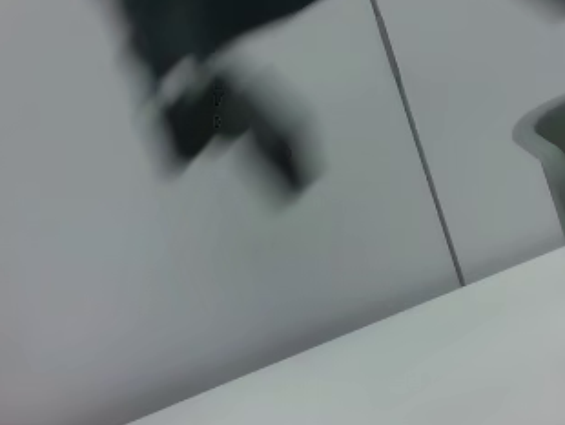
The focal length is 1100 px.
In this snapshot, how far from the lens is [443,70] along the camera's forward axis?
0.778 meters

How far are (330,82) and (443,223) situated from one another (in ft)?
0.454

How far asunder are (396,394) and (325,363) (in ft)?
0.281

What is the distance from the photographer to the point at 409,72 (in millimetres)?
775

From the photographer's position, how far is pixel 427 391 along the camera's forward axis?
691 mm

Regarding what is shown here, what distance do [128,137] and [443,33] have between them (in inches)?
9.12

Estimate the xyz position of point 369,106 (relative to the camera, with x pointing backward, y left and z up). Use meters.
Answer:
(-0.778, -0.061, 0.075)

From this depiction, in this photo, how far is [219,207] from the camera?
0.786m

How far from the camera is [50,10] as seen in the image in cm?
72.6

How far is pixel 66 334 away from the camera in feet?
2.622

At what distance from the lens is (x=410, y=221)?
810 millimetres

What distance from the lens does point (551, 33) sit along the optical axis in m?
0.781

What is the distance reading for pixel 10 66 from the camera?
735 millimetres

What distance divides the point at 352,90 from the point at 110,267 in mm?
213

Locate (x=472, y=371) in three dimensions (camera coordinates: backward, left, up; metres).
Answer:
(-0.693, -0.119, -0.099)

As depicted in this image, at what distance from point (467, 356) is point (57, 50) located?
33.7 centimetres

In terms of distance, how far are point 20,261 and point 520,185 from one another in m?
0.365

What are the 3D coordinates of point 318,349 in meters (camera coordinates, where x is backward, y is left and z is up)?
(-0.801, -0.026, -0.099)
